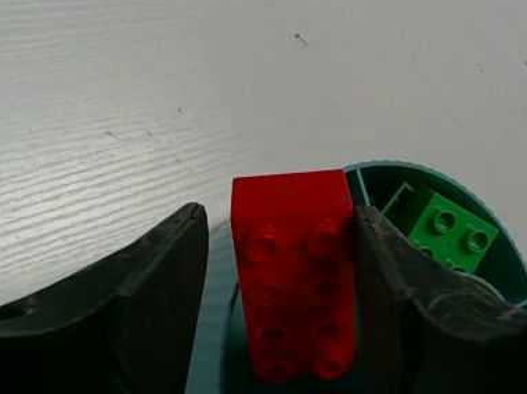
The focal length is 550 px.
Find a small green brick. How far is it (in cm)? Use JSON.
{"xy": [454, 237], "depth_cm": 21.1}
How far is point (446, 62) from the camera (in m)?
0.378
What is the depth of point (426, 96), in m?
0.362
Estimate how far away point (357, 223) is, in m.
0.137
